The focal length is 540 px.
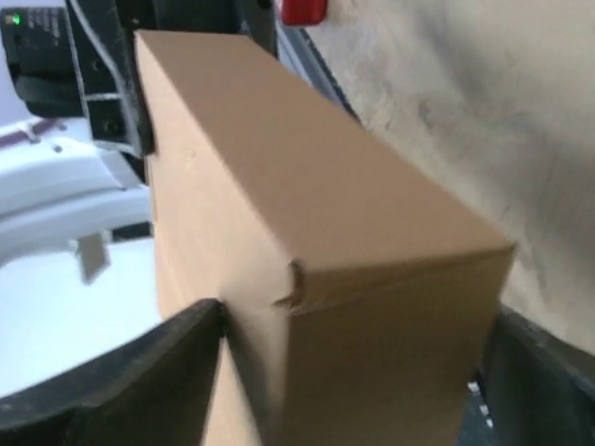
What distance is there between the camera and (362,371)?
0.344 feet

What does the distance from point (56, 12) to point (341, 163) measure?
29.1cm

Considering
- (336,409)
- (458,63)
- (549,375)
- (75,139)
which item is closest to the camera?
(549,375)

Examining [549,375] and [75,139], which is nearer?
[549,375]

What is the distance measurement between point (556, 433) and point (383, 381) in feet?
0.117

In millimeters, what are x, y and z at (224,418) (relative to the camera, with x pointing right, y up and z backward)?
(-21, -56, -155)

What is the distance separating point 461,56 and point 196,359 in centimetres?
23.7

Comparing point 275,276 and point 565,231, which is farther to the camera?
point 565,231

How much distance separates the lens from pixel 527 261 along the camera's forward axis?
10.30 inches

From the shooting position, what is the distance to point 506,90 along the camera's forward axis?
10.09 inches

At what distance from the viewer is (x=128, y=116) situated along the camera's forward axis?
0.743 feet

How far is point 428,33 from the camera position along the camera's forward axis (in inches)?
12.58

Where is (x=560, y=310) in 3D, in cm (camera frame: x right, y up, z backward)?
(12.6, -4.2, -24.2)

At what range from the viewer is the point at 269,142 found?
13.0 cm

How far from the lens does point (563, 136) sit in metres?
0.222

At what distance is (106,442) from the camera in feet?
0.260

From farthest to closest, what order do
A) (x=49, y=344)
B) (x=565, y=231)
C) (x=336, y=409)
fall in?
(x=49, y=344) > (x=565, y=231) > (x=336, y=409)

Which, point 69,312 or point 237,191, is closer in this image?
point 237,191

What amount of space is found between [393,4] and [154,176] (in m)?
0.216

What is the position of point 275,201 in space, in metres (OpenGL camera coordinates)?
(-0.004, 0.004, -0.105)

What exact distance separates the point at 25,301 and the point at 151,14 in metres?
1.616

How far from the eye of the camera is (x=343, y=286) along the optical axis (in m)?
0.092

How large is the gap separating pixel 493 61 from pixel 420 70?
0.257ft
